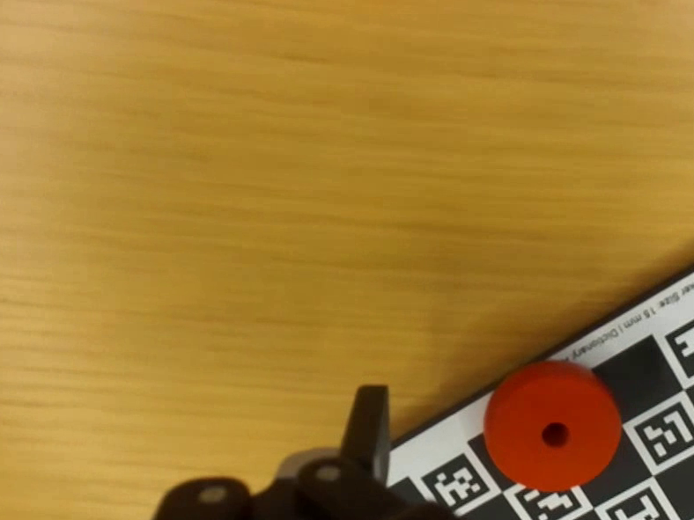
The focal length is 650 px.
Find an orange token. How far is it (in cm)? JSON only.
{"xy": [550, 425], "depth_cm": 18.1}
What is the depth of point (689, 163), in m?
0.167
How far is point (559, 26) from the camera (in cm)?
15.4
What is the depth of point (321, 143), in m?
0.160
